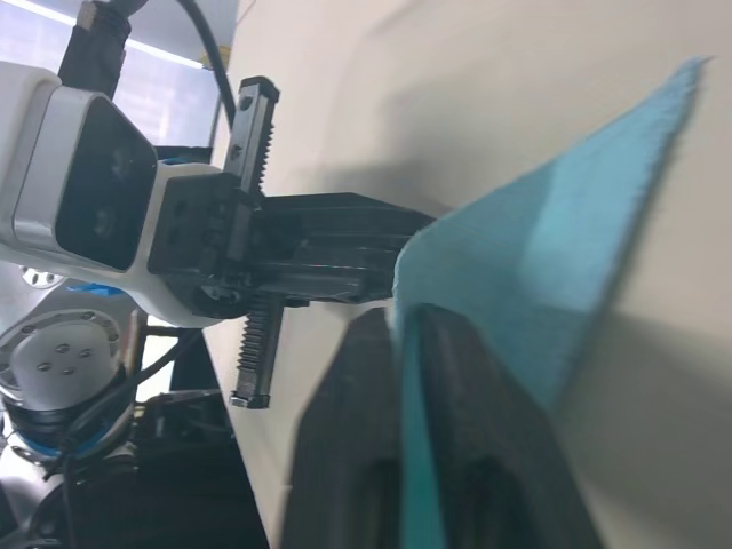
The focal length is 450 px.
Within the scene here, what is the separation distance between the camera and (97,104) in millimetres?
113

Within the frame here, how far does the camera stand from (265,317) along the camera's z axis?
175mm

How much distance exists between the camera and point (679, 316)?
0.256ft

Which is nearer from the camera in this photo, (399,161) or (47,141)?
(47,141)

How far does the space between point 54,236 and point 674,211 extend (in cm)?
13.2

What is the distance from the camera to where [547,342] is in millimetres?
94

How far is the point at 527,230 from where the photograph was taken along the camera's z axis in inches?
4.00

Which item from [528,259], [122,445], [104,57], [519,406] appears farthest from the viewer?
[122,445]

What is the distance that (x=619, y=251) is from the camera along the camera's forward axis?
3.42 inches

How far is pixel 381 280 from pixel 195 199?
0.220 feet

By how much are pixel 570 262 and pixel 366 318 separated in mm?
45

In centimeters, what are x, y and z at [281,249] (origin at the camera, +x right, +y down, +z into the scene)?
(-2.8, -0.7, 15.1)

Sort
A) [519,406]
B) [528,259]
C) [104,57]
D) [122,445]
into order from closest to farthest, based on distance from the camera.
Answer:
1. [519,406]
2. [528,259]
3. [104,57]
4. [122,445]

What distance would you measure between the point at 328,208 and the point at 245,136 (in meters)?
0.050

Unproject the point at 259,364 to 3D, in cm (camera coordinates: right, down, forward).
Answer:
(-4.1, 3.6, 17.2)

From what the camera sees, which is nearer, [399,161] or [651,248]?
[651,248]

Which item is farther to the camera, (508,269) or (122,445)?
(122,445)

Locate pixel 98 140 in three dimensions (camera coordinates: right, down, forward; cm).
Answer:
(-6.9, -3.4, 11.5)

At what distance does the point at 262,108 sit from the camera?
0.559 ft

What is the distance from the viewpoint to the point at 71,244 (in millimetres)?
111

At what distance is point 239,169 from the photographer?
0.543ft

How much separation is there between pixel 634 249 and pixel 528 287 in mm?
22

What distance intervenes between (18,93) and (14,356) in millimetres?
169
